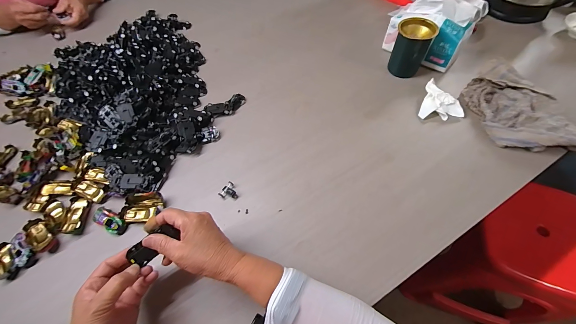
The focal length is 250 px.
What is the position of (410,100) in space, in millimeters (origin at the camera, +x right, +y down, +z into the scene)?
(265, -132, 533)

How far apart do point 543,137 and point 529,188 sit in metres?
0.369

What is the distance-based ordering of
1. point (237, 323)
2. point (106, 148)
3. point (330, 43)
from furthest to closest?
point (330, 43), point (106, 148), point (237, 323)

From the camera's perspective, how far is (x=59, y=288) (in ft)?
1.273

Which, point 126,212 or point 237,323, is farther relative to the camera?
point 126,212

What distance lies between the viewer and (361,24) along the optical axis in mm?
693

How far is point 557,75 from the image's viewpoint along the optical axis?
0.549 metres

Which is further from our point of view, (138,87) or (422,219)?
(138,87)

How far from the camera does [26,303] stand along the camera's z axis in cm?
36.9

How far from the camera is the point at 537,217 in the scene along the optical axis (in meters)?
0.656

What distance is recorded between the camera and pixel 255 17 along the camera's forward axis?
765 millimetres

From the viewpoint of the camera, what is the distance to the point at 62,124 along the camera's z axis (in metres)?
0.569

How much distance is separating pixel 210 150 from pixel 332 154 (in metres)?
0.248

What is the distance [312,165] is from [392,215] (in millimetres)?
165

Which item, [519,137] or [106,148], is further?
[106,148]

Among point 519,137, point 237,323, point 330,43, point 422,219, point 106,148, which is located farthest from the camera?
point 330,43

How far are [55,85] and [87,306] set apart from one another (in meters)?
0.608

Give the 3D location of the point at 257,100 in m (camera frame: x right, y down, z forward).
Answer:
(-0.070, -0.142, 0.571)

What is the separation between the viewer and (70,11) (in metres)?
0.735

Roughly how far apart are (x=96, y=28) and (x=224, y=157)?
0.782 meters

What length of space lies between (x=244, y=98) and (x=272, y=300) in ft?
1.396

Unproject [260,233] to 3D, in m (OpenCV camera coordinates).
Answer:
(-0.047, 0.120, 0.415)

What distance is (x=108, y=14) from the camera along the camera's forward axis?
87.0 cm
